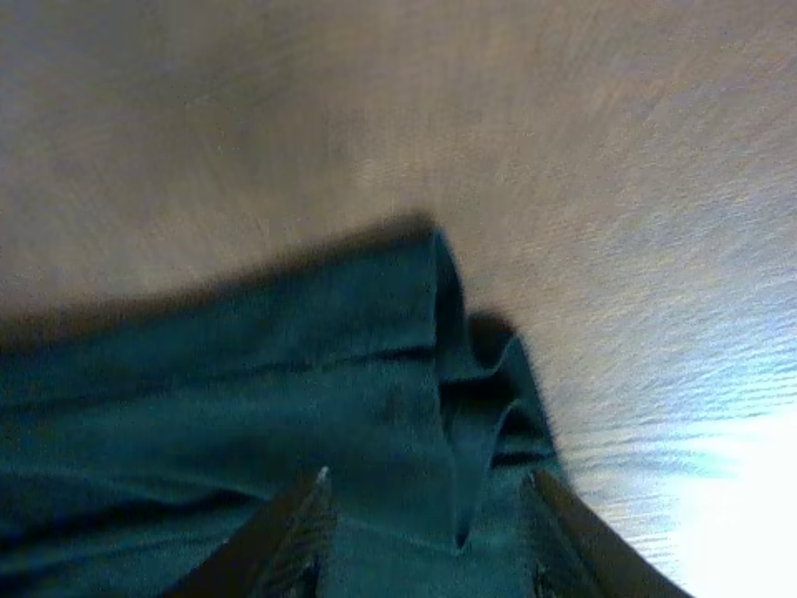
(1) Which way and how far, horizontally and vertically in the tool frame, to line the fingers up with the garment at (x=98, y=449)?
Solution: It's 5.7 in to the left and 3.5 in down.
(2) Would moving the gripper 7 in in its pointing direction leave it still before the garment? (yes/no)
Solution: No
